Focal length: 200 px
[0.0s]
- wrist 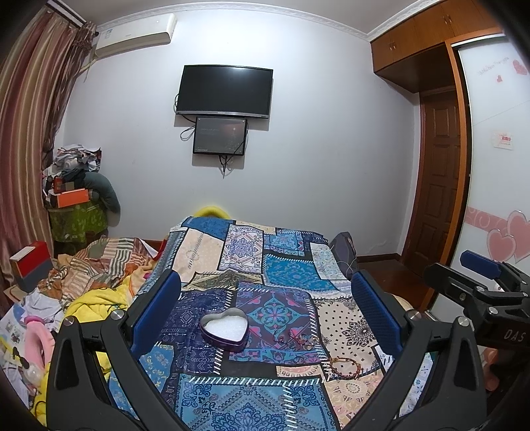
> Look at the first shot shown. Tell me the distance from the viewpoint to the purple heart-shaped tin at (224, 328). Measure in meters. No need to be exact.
0.4 metres
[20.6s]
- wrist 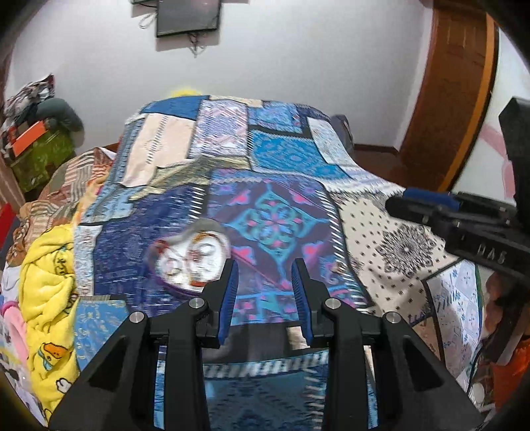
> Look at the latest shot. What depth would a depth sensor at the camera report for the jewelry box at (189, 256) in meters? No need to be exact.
0.2 metres
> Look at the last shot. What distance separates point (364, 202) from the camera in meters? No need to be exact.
0.3 metres
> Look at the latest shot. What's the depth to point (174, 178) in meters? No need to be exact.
0.4 metres
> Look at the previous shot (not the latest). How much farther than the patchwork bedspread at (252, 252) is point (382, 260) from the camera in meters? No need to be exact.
1.2 metres
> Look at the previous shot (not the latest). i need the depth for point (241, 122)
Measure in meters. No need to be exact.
1.4 metres
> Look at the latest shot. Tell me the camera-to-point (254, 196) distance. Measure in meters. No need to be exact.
0.3 metres
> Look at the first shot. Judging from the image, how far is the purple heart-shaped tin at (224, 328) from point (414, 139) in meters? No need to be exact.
2.5 metres
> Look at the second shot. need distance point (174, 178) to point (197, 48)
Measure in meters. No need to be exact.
1.1 metres
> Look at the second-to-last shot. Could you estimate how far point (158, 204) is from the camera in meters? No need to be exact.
1.5 metres
